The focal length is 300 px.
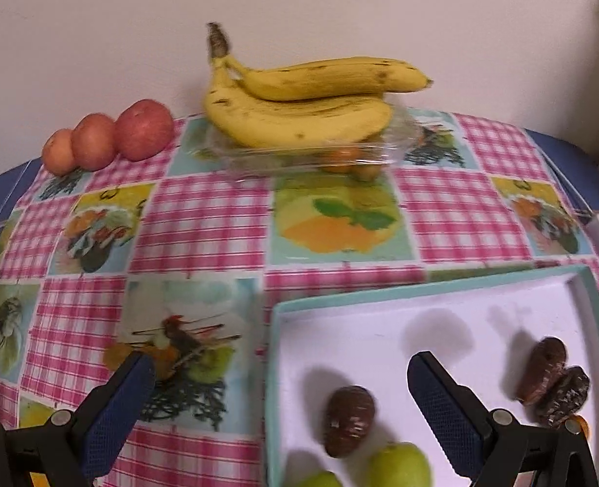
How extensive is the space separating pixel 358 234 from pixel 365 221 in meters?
0.016

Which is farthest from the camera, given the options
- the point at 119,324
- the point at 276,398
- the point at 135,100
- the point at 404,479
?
the point at 135,100

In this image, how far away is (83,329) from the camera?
208 mm

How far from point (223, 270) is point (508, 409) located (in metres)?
0.250

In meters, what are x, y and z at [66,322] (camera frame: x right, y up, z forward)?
(-0.219, -0.070, 0.212)

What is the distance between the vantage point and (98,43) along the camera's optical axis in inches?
10.66

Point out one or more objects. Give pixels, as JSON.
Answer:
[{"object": "clear plastic container", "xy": [315, 152]}]

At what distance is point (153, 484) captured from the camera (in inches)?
5.51

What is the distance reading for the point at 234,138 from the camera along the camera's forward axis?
0.237 metres

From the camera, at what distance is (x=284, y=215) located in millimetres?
259

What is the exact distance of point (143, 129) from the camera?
29.7 cm

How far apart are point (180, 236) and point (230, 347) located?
0.367 feet

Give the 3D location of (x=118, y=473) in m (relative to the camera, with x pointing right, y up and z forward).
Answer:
(-0.133, -0.170, 0.141)

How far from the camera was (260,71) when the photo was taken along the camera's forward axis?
24.3cm

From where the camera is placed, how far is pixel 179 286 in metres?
0.226

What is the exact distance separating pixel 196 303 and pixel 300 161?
147 mm

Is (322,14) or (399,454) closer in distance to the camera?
(399,454)

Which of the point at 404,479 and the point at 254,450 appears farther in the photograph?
the point at 254,450
